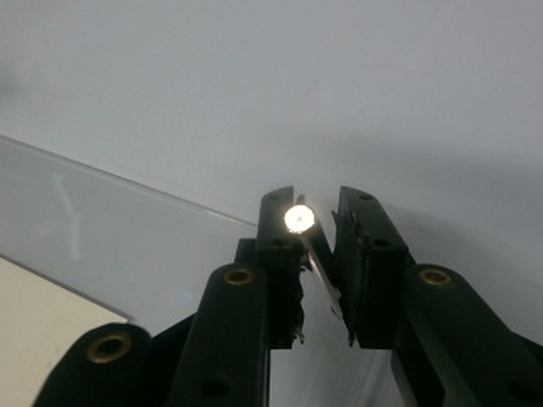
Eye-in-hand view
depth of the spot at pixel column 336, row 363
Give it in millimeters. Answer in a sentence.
From where the picture was taken, the spot at pixel column 336, row 363 is about 117 millimeters away.
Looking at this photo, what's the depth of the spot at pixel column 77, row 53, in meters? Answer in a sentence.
The spot at pixel column 77, row 53 lies at roughly 0.268 meters from the camera.
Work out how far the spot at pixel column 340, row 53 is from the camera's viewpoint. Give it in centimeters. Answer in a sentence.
The spot at pixel column 340, row 53 sits 18.1 centimeters from the camera.
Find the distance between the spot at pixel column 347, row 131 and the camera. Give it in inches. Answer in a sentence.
Relative to the camera, the spot at pixel column 347, row 131 sits at a depth of 6.2 inches.
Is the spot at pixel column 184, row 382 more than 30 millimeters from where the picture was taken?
yes
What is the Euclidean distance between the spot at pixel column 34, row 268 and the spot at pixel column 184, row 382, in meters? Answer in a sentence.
The vector from the spot at pixel column 34, row 268 to the spot at pixel column 184, row 382 has a length of 0.165 meters.
